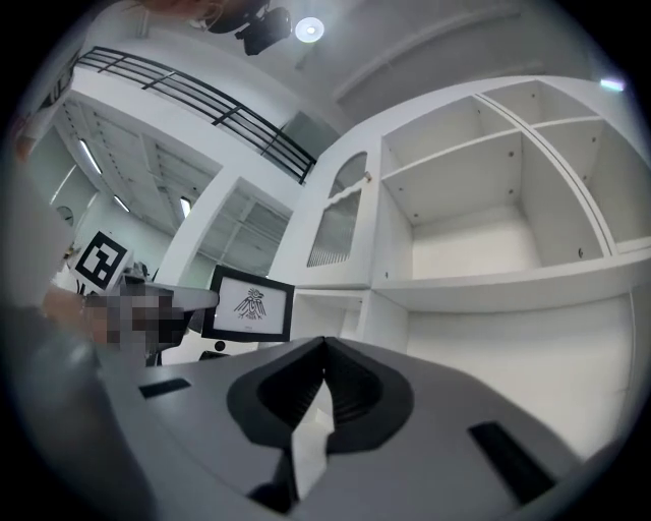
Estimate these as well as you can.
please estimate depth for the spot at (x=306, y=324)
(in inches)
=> 18.6 in
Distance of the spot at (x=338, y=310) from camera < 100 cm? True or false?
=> true
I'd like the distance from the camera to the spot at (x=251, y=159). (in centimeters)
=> 156.2 cm
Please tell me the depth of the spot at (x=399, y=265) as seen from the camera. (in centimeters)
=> 38.9 cm
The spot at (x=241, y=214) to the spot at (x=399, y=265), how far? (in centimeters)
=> 277.1 cm
